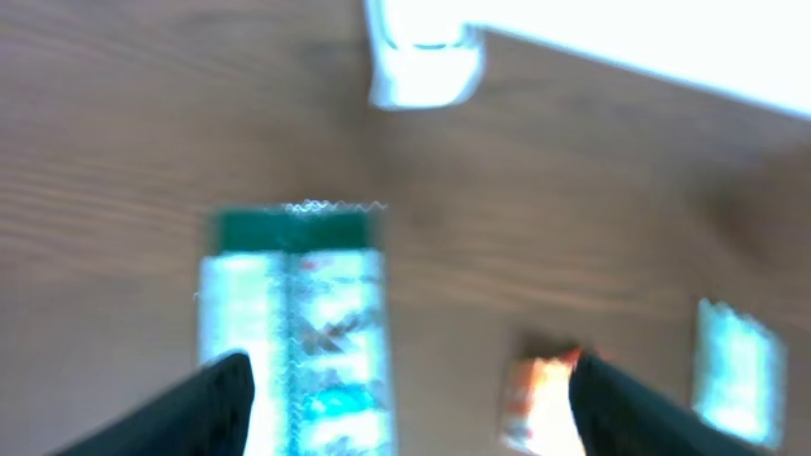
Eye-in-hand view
Q: Robot self-check: advance 10 cm in gripper direction; still short of the package @ (292,272)? (yes/no)
A: yes
Q: Which way is the package @ (292,272), left or right of the gripper jaws?
A: left
